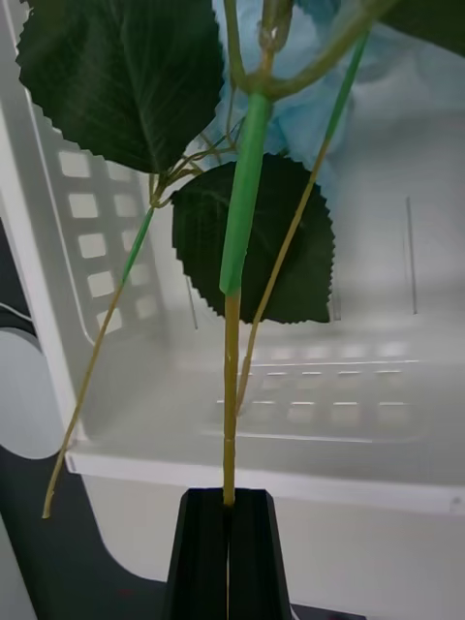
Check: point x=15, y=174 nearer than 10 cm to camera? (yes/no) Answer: no
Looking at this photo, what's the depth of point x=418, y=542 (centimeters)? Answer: About 29.4 cm from the camera.
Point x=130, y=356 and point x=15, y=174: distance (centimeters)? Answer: About 13.4 cm.
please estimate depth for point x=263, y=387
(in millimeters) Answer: The camera is 262 mm from point x=263, y=387.
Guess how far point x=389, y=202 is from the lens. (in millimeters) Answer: Depth: 238 mm.
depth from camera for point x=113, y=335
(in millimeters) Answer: Roughly 260 mm.
